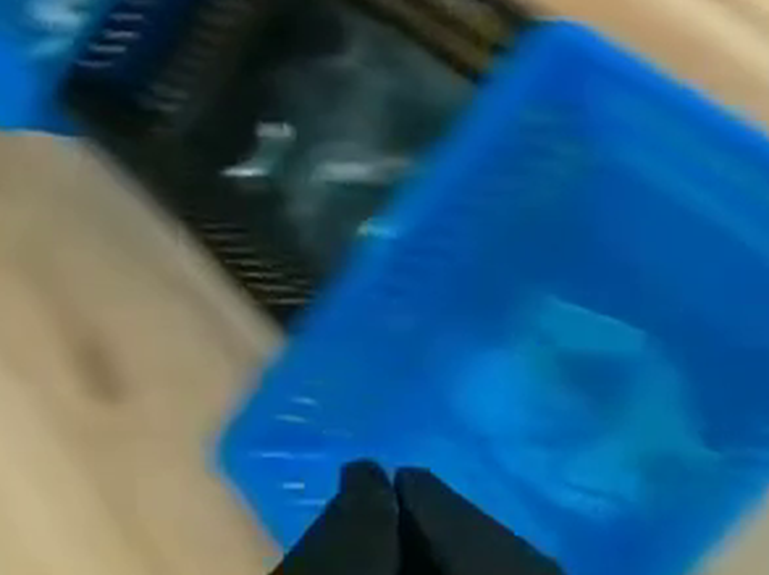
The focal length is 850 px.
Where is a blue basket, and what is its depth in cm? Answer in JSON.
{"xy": [628, 300], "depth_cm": 25.2}
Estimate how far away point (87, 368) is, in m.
0.35
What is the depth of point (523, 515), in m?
0.26
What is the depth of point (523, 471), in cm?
26.0
